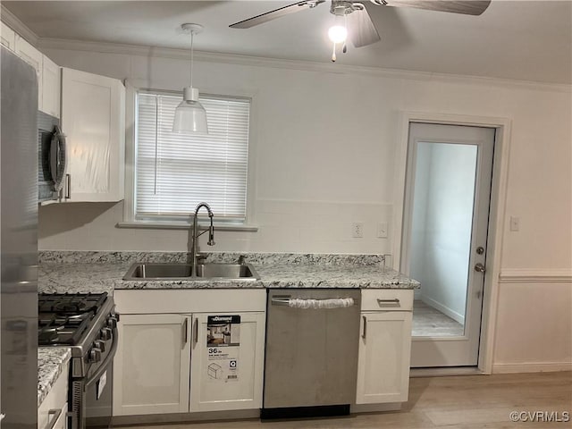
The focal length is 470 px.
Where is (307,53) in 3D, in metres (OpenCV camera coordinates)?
(0.14, -1.04, 3.01)

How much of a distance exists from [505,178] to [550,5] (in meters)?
1.68

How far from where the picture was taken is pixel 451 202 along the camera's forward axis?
143 inches

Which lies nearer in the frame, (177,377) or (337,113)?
(177,377)

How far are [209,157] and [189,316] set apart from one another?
3.68 ft

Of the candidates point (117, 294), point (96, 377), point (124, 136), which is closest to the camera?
point (96, 377)

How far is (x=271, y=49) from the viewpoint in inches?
117

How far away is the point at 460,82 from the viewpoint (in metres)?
3.45

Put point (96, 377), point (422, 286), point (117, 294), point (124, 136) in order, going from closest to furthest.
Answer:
1. point (96, 377)
2. point (117, 294)
3. point (124, 136)
4. point (422, 286)

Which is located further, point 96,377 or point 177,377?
point 177,377

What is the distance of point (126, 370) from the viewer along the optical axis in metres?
2.64

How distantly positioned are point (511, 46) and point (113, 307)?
2672 mm

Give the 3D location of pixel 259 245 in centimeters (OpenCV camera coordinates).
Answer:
(-19, 22, 329)

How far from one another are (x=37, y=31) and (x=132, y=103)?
66 centimetres

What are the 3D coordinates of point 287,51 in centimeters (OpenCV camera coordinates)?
(1, -105, 300)

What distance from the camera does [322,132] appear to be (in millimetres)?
3311

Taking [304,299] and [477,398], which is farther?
[477,398]

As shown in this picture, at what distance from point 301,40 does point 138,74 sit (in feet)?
3.66

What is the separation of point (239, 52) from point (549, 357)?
11.0 ft

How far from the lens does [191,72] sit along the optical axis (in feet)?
10.2

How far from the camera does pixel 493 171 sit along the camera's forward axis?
141 inches

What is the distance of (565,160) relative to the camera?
3637mm

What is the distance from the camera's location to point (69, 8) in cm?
237
